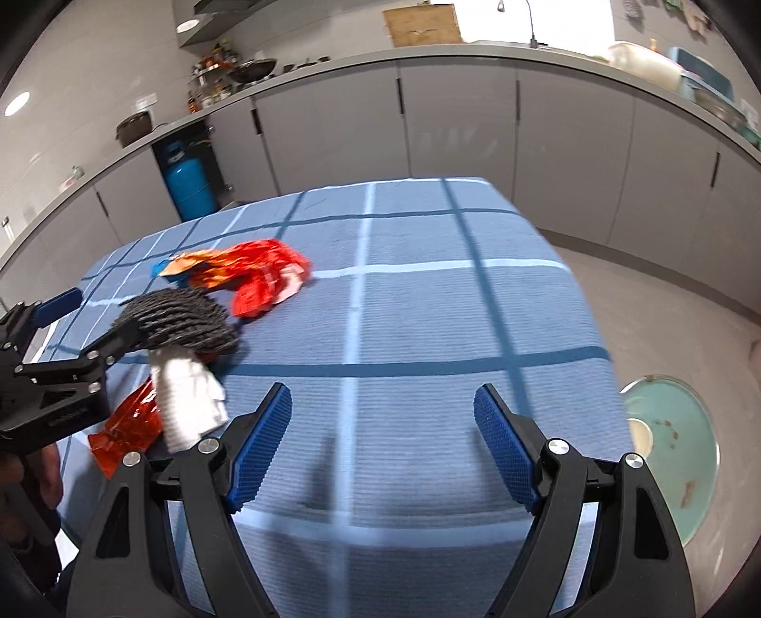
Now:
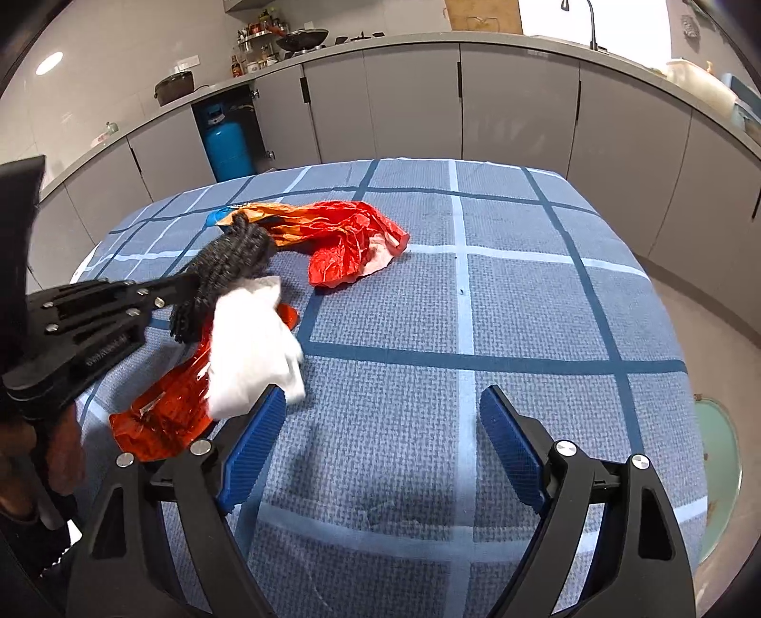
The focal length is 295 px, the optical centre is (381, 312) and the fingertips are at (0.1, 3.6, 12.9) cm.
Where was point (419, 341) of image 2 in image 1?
[313, 356]
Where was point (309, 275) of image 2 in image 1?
[233, 308]
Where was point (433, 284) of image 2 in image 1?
[332, 305]
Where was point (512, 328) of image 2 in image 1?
[397, 336]
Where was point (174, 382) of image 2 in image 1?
[131, 405]
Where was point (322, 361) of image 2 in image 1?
[238, 378]
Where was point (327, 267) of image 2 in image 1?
[246, 300]
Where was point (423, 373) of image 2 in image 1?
[312, 383]
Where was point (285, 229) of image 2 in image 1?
[214, 272]
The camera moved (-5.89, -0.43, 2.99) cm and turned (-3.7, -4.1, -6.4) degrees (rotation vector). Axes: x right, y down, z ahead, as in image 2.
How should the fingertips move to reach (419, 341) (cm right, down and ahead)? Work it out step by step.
In image 1: (313, 356)
Lens distortion: small
Without the rotation = (313, 356) rotated by (3.7, 4.1, 6.4) degrees = (332, 330)
Parallax in x = 332 - 419 = -87 px
Pixels from centre = 332 - 381 = -49 px
Depth = (focal length * move right - pixels from centre * move ahead) / parallax = (295 * (-5.89) - (-49) * 2.99) / (-87) = (-1737.55 - (-146.51)) / (-87) = -1591.04 / (-87) = 18.3 cm
Right of the camera = (x - centre x) * depth / focal length = (419 - 381) * 18.3 / 295 = 2.4 cm
Down from the camera = (y - centre y) * depth / focal length = (341 - 312) * 18.3 / 295 = 1.8 cm
Offset = (right, down, depth) - fingertips = (2.4, 1.8, 18.3) - (0.1, 3.6, 12.9) = (2.3, -1.8, 5.4) cm
Between the fingers? no
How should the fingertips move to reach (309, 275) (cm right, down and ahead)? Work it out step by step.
In image 1: (233, 308)
Lens distortion: too large to triangulate
Estimated depth ≈ 21.3 cm
Right of the camera ≈ -5.3 cm
Down from the camera ≈ -2.8 cm
Offset = (right, down, depth) - fingertips = (-5.3, -2.8, 21.3) - (0.1, 3.6, 12.9) = (-5.4, -6.4, 8.4) cm
Between the fingers? no
